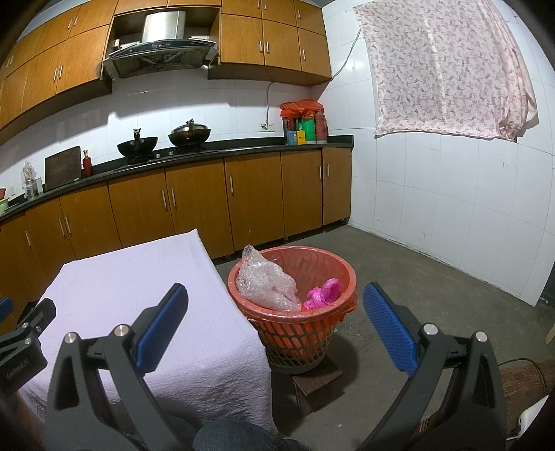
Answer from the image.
Along the viewing direction, how far away is the point near column 317, row 378? [centimetres] Answer in a sentence.
The range from the camera to the point near column 317, row 378 is 44.3 cm.

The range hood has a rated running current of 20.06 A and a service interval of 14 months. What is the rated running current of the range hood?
The range hood's rated running current is 20.06 A.

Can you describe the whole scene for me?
This is a kitchen with brown wooden cabinets, a dark countertop and white tiled walls. A table with a pale cloth stands on the left beside a basket holding plastic bags, and a patterned curtain hangs on the right wall. Black and blue robot arms or grippers reach in from the bottom of the view.

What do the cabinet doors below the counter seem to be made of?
They seem to be made of wood or a wood-look board.

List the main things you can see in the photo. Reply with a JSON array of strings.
["wooden cabinets", "range hood", "dark countertop", "pans", "table with a pale cloth", "basket", "plastic bags", "patterned curtain", "black and blue robot parts"]

Looking at this photo, what's the depth of the bin near column 295, row 333? [centimetres] Answer in a sentence.
Along the camera's viewing axis, the bin near column 295, row 333 is 36.1 cm out.

